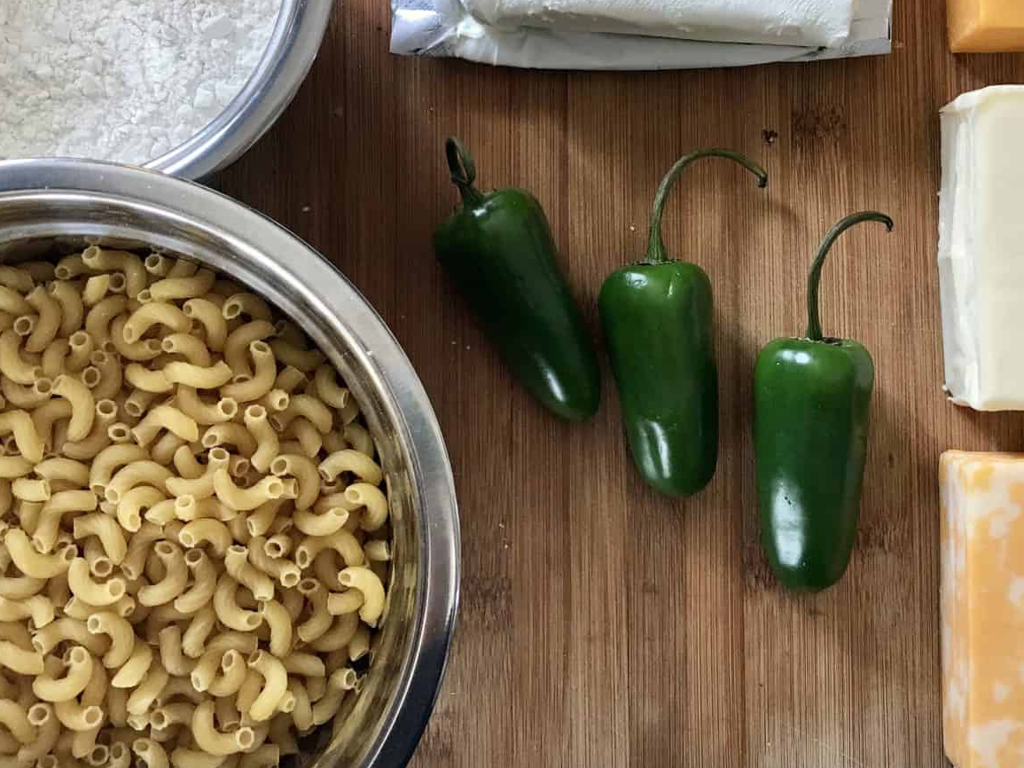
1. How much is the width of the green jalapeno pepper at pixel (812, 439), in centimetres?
The green jalapeno pepper at pixel (812, 439): about 2.8 cm.
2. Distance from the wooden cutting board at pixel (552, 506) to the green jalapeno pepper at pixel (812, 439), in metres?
Estimated: 0.072 m.
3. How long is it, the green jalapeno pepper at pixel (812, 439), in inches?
I'd guess 3.7 in.
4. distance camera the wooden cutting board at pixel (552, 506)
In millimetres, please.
Roughly 446 mm from the viewpoint.
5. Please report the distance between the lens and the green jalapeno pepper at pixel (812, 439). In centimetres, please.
43.0 cm.
